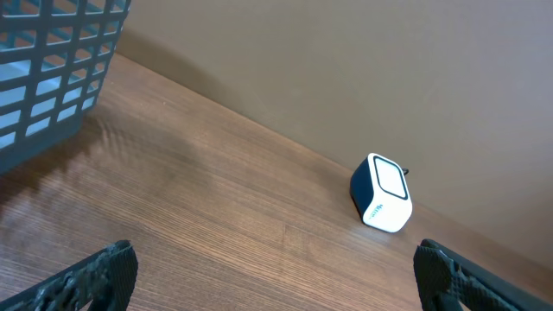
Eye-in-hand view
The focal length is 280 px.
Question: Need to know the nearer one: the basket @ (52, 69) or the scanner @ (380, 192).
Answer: The nearer one is the basket.

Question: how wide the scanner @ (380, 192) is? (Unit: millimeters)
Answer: That'd be about 119mm.

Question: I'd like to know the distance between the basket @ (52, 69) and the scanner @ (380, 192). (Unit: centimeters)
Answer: Around 45.7cm.

